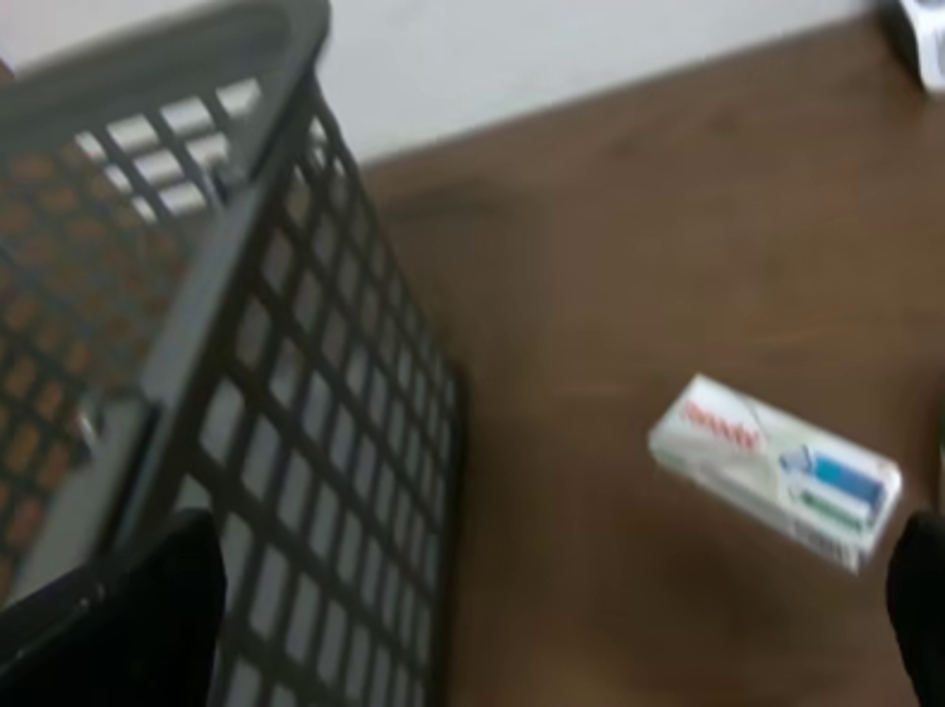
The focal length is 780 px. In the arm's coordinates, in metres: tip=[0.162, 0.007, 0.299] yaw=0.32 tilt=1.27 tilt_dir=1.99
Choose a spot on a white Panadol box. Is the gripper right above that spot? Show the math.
White Panadol box: at (795, 475)
Spot straight below the gripper: below the picture
Gap right in the picture ≈ 0.038 m
Gap up in the picture ≈ 0.163 m
Picture right, in the arm's axes = (cos(yaw), sin(yaw)) = (cos(0.32), sin(0.32)) = (0.949, 0.315)
Picture up, in the arm's axes = (-sin(yaw), cos(yaw)) = (-0.315, 0.949)
Move = gap right × picture right + gap up × picture up = 0.038 × (0.949, 0.315) + 0.163 × (-0.315, 0.949) = (-0.015, 0.167) m
Target = tip + move = (0.162, 0.007) + (-0.015, 0.167) = (0.147, 0.174) m
Distance to move = √((-0.015)² + 0.167²) = 0.168 m
Lined up (within 0.02 m)? 0.168 ≥ 0.02, so no
